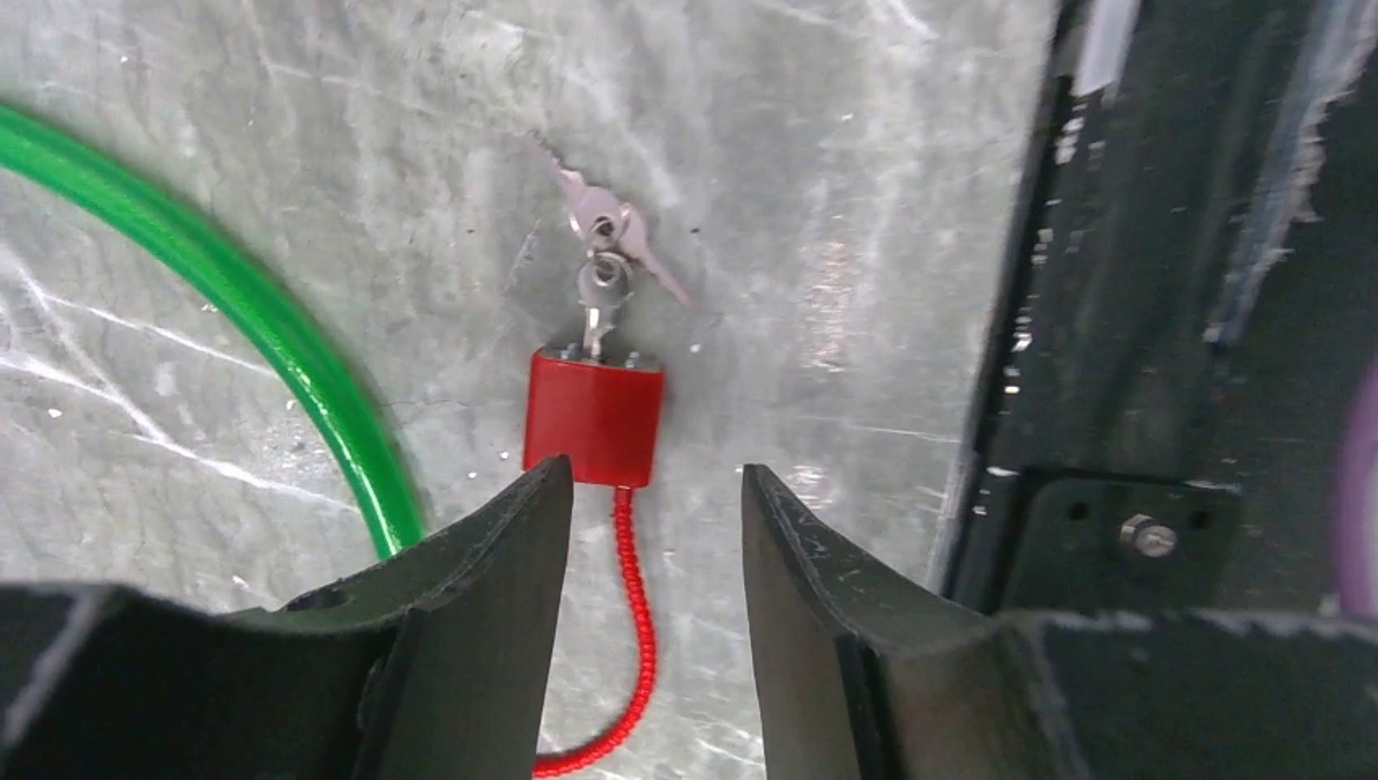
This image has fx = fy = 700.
Query: In this image, is the red lock seen at (590, 398) narrower than 2 centimeters?
Result: no
Query: Camera distance of the red lock seen at (590, 398)? (in centimeters)
Result: The red lock seen at (590, 398) lies at roughly 17.0 centimeters from the camera.
